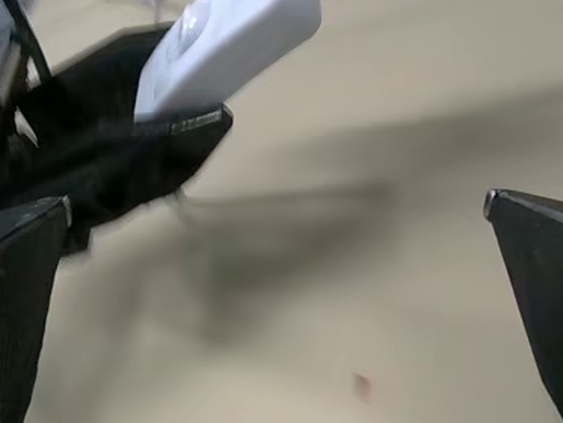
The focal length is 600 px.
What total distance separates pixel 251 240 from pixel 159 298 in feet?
0.18

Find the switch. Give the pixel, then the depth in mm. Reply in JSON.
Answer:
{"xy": [231, 24], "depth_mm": 131}

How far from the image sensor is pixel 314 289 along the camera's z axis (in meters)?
0.21

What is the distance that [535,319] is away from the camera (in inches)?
3.69

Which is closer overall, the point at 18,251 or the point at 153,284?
the point at 18,251

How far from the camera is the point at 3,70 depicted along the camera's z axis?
6.95 inches

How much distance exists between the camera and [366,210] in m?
0.21

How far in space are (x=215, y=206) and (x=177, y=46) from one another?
0.418 ft

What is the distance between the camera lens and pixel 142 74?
0.16m

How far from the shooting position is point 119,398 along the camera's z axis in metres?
0.26

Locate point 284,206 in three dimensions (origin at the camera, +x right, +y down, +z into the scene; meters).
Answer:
(0.001, -0.002, 0.238)

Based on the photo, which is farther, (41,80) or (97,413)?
(97,413)

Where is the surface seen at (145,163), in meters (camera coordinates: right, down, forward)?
(-0.035, -0.012, 0.151)

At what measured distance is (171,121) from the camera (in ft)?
0.47

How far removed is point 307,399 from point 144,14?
337 millimetres

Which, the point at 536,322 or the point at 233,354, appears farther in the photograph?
the point at 233,354

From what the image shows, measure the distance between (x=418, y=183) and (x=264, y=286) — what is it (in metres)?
0.07

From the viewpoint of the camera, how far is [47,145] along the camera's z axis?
0.549 ft
